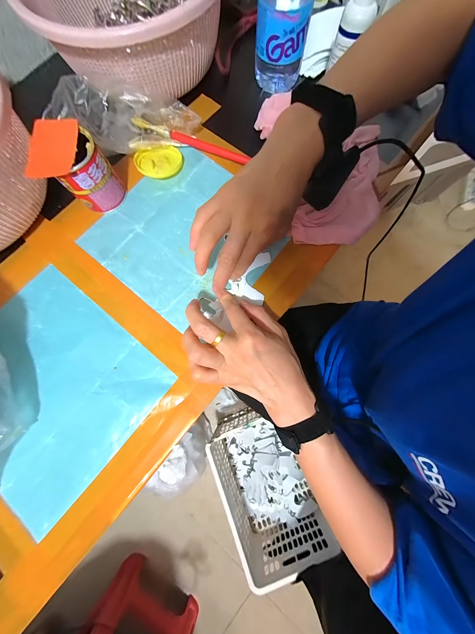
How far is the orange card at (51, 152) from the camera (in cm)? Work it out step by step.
Opposite edges: (50, 119), (50, 177)
True span ≈ 6.6 cm
Span in pixels = 177 - 119 = 58 px
Focal length ≈ 200 px
Distance from the camera = focal length × true span / span in pixels = 200 × 6.6 / 58 = 22.8 cm
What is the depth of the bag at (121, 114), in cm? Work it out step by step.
Opposite edges: (52, 95), (194, 133)
True span ≈ 20.7 cm
Span in pixels = √((194 - 52)² + (133 - 95)²) = 147 px
Distance from the camera = focal length × true span / span in pixels = 200 × 20.7 / 147 = 28.2 cm
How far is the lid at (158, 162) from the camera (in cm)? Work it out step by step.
Opposite edges: (134, 164), (183, 159)
True span ≈ 7.3 cm
Span in pixels = √((183 - 134)² + (164 - 159)²) = 49 px
Distance from the camera = focal length × true span / span in pixels = 200 × 7.3 / 49 = 29.8 cm
